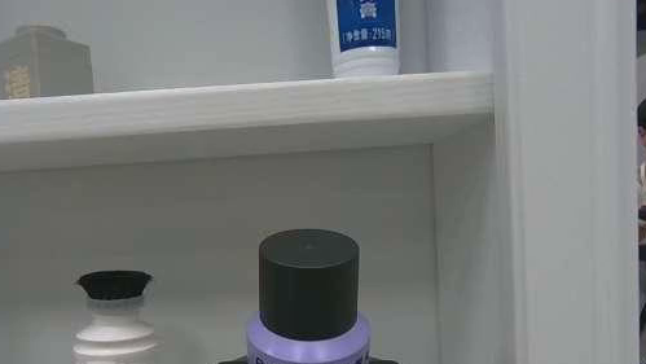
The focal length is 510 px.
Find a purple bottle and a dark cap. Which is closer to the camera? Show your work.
Purple bottle: at (308, 336), depth ≈ 16.7 cm
Dark cap: at (106, 284), depth ≈ 23.6 cm
Comparison: 16.7 < 23.6
Closer to the camera: purple bottle
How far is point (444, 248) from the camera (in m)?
0.29
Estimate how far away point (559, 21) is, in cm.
18.3
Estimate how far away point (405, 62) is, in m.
0.29
